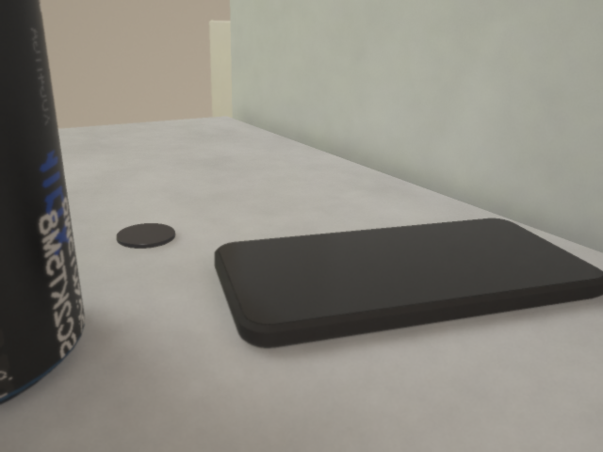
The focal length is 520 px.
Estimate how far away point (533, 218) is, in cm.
27.4
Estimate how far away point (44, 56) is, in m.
0.130
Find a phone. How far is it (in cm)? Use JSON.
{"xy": [393, 279], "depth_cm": 18.6}
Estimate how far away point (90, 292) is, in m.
0.188
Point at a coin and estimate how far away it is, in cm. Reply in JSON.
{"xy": [145, 235], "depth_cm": 23.2}
